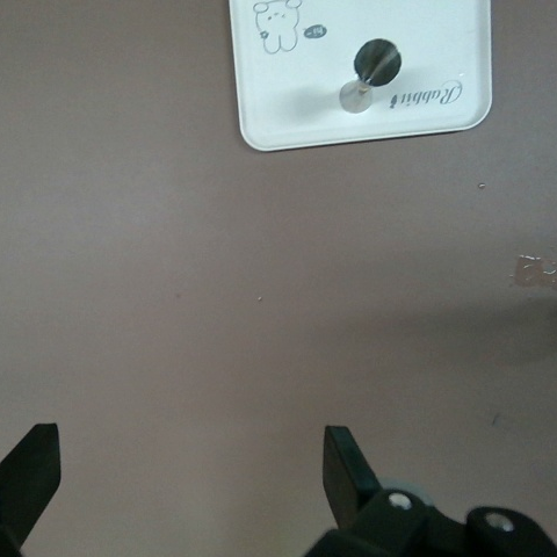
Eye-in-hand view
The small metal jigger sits 45 centimetres from the camera.
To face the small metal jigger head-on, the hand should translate 17 centimetres to the right and 26 centimetres up.
